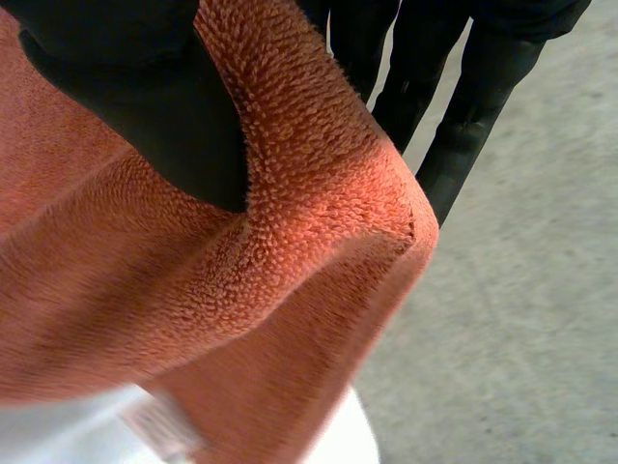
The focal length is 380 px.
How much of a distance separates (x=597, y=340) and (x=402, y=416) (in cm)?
35.6

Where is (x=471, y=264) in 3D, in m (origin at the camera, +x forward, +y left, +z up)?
(0.667, -0.292, -0.062)

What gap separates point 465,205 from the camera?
66.7 centimetres

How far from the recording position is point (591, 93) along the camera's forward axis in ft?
1.929

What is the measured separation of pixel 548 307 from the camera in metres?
0.623

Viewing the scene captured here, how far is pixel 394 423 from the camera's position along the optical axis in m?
0.734

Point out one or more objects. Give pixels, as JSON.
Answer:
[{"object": "orange towel", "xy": [241, 289]}]

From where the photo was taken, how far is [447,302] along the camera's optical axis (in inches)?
26.99

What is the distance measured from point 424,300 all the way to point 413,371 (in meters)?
0.139

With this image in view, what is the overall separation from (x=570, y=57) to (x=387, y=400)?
673 millimetres

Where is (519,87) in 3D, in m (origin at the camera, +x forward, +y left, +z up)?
(0.626, -0.354, 0.235)

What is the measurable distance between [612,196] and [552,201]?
79mm

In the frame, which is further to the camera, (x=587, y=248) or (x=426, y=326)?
(x=426, y=326)

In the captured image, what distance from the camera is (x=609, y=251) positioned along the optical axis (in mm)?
587

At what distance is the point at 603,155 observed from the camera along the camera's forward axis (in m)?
0.585

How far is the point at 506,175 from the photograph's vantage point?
2.098 feet
